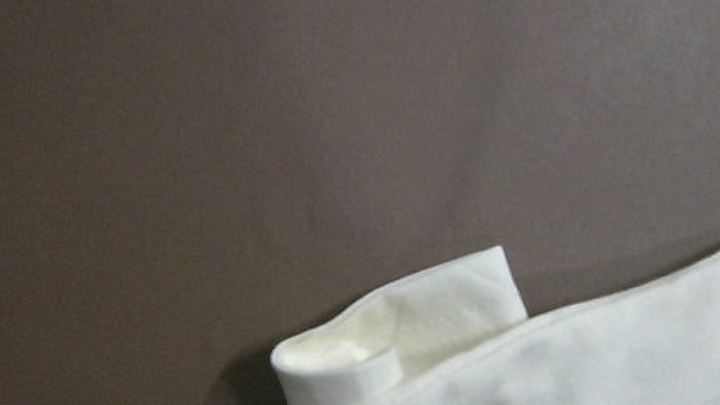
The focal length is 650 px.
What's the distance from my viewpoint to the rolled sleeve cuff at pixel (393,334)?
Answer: roughly 15.9 cm
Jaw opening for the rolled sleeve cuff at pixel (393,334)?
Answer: roughly 2.2 cm
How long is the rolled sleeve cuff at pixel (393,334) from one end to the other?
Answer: roughly 6.2 cm
